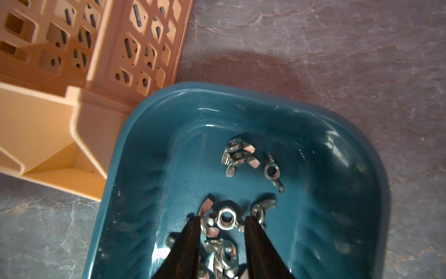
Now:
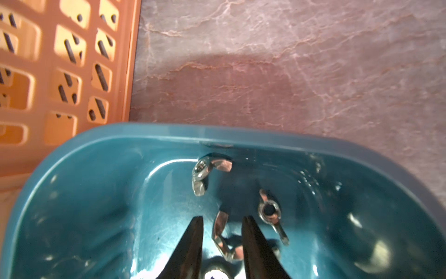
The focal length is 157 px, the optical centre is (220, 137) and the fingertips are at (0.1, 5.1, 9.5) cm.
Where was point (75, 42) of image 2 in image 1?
[158, 26]
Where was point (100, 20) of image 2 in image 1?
[171, 13]
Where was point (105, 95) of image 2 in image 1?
[165, 68]
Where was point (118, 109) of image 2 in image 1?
[169, 81]
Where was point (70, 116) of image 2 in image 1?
[148, 76]
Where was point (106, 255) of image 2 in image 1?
[151, 183]
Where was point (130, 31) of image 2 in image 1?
[184, 23]
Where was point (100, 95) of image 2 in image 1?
[162, 67]
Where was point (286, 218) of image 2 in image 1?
[283, 179]
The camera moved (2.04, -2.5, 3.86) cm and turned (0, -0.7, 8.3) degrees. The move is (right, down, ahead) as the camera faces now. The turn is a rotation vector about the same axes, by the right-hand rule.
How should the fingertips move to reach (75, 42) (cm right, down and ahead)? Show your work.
In image 1: (158, 26)
Lens distortion: small
Without the rotation = (158, 26) rotated by (0, 0.7, -8.3) degrees = (145, 37)
Shift in x = 145 - 75 = 70 px
Pixels from centre = 145 - 220 = -75 px
Depth = (focal length * move right - pixels from centre * move ahead) / shift = (157 * 2.04 - (-75) * 3.86) / 70 = (320.28 - (-289.5)) / 70 = 609.78 / 70 = 8.7 cm
Right of the camera ~ -8.1 cm
Down from the camera ~ -4.9 cm
Offset = (right, down, depth) - fingertips = (-8.1, -4.9, 8.7) - (0.1, 5.1, 9.5) = (-8.2, -10.0, -0.8) cm
If I closed now, would that point be between the fingertips? no
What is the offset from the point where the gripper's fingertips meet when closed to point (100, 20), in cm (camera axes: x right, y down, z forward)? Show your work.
In image 1: (171, 13)
Lens distortion: small
Without the rotation = (171, 13) rotated by (0, 0.7, -8.3) degrees = (156, 22)
Shift in x = 156 - 100 = 56 px
Pixels from centre = 156 - 220 = -64 px
Depth = (focal length * move right - pixels from centre * move ahead) / shift = (157 * 2.04 - (-64) * 3.86) / 56 = (320.28 - (-247.04)) / 56 = 567.32 / 56 = 10.1 cm
Right of the camera ~ -7.8 cm
Down from the camera ~ -7.0 cm
Offset = (right, down, depth) - fingertips = (-7.8, -7.0, 10.1) - (0.1, 5.1, 9.5) = (-7.9, -12.1, 0.6) cm
If I closed now, would that point be between the fingertips? no
